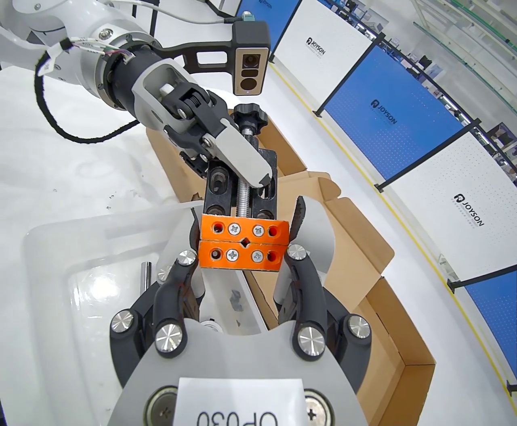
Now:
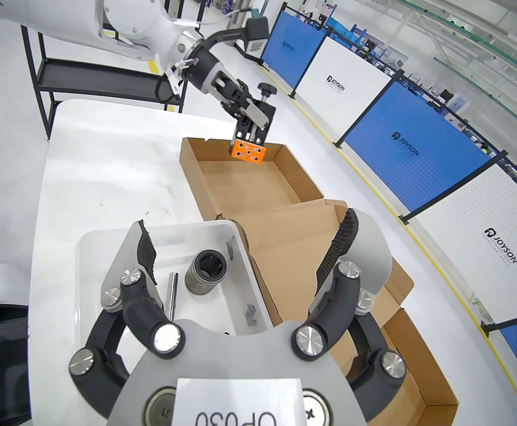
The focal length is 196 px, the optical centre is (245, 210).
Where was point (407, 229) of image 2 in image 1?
[382, 197]
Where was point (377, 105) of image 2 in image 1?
[357, 71]
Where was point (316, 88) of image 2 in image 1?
[295, 51]
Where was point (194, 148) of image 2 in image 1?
hidden
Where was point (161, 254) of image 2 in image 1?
[131, 243]
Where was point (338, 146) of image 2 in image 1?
[318, 114]
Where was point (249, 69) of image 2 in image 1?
[221, 28]
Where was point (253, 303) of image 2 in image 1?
[237, 289]
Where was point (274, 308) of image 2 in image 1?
[260, 293]
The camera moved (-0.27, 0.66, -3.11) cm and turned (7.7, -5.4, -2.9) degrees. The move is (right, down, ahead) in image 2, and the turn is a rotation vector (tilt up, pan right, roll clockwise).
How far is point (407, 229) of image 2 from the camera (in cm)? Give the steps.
Same point in image 1: (382, 197)
Lens distortion: too large to triangulate
Depth ≈ 238.1 cm
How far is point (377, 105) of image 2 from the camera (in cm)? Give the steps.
Same point in image 1: (357, 71)
Lens distortion: too large to triangulate
Depth ≈ 259.3 cm
